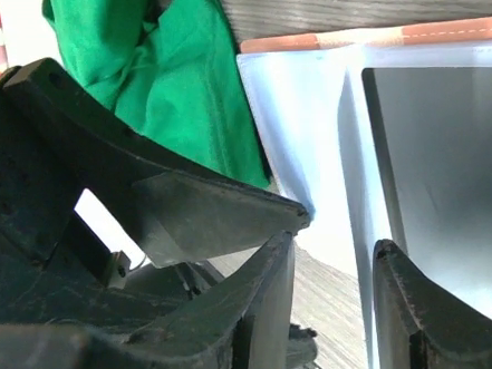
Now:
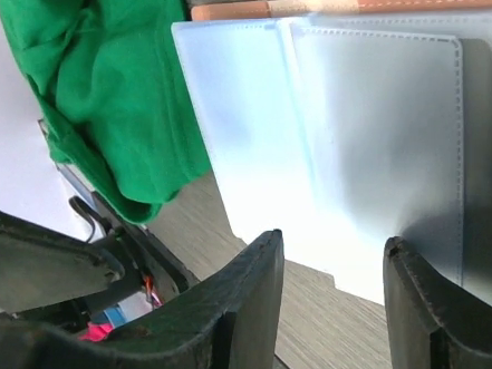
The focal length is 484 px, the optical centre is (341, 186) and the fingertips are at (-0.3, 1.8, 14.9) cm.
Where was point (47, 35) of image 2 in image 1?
[106, 72]
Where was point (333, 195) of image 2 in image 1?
[376, 210]
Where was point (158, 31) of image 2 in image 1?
[209, 65]
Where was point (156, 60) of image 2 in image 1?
[206, 92]
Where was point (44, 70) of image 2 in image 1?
[103, 106]
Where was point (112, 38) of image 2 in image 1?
[164, 73]
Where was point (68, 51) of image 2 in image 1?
[124, 87]
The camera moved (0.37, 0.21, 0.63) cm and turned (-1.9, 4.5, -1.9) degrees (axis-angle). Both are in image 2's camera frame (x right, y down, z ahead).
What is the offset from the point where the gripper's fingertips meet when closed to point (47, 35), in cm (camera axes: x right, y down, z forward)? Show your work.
Match in image 1: (106, 72)
Lens distortion: too large to triangulate
Estimated depth ~ 26.0 cm
Right of the camera ~ -16.0 cm
Down from the camera ~ -8.3 cm
From the fingertips = (right, down, depth) - fingertips = (-16.0, -8.3, 26.0) - (-0.3, 1.8, 14.9) = (-15.7, -10.1, 11.1) cm
Would closing now pinch that exact spot? no
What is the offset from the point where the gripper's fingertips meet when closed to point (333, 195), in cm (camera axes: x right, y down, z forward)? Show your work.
Match in image 1: (376, 210)
Lens distortion: too large to triangulate
Estimated depth ~ 16.1 cm
Right of the camera = (x - centre x) * depth / focal length = (333 - 341) * 16.1 / 484 = -0.3 cm
Down from the camera = (y - centre y) * depth / focal length = (195 - 186) * 16.1 / 484 = 0.3 cm
From the fingertips = (right, down, depth) - fingertips = (-0.3, 0.3, 16.1) - (-0.3, 1.8, 14.9) = (0.0, -1.5, 1.2) cm
Would closing now pinch that exact spot? no
